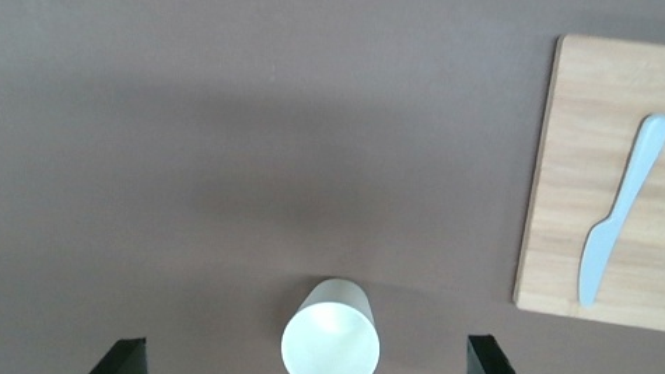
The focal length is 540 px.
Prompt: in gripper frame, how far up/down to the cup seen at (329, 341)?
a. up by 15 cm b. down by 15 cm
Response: b.

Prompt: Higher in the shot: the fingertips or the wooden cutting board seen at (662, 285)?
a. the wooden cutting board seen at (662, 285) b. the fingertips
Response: a.

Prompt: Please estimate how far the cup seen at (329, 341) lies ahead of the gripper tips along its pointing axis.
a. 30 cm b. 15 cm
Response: a.

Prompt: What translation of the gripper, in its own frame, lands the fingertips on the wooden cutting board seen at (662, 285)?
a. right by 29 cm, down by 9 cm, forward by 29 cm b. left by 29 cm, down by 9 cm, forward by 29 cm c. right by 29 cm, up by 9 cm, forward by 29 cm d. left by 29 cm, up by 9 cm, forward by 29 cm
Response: a.

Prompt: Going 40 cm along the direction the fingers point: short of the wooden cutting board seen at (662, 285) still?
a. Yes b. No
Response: b.

